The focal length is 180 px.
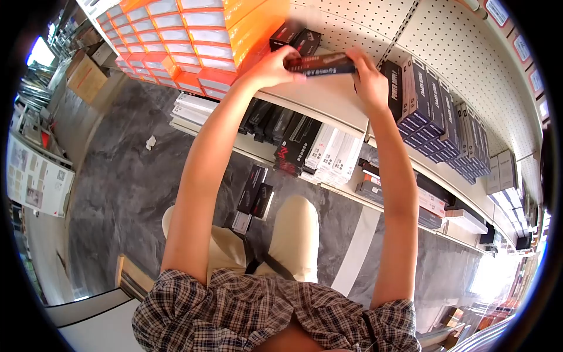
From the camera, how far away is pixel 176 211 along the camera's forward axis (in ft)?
0.79

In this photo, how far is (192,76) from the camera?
0.39 m

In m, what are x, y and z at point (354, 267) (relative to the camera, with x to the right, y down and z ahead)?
(0.412, 0.546, 0.838)

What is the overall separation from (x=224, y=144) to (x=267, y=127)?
0.47 metres

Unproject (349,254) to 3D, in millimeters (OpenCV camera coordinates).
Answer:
(377, 465, 860)

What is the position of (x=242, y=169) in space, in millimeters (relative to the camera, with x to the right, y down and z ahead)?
(-204, -3, 951)

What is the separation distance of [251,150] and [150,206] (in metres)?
0.73

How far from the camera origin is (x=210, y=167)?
289mm

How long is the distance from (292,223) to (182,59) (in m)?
0.59

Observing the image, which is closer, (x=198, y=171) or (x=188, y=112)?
(x=198, y=171)

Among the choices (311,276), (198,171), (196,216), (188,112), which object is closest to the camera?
(196,216)

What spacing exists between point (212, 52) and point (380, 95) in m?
0.35

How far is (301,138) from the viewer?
68.4cm

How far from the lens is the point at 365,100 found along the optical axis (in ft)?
0.99

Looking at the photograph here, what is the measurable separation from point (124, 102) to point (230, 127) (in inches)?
67.17

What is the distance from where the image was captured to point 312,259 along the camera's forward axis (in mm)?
579

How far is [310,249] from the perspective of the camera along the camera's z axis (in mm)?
580

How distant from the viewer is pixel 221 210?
0.93 m

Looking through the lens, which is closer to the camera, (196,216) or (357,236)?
(196,216)

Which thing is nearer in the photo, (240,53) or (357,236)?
(240,53)

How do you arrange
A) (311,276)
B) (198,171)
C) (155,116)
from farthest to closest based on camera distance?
1. (155,116)
2. (311,276)
3. (198,171)

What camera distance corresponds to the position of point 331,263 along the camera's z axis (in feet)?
2.78

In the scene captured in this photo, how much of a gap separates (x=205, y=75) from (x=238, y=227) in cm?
62.3
